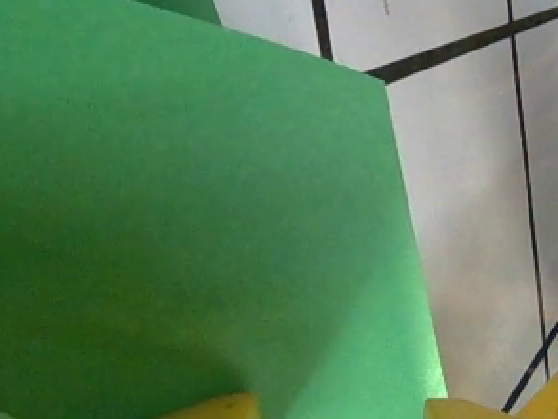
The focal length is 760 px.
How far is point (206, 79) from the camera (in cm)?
7.9
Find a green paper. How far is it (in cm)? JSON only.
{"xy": [94, 212], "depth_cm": 7.4}
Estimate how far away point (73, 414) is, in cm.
7.8
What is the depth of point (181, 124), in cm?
7.8
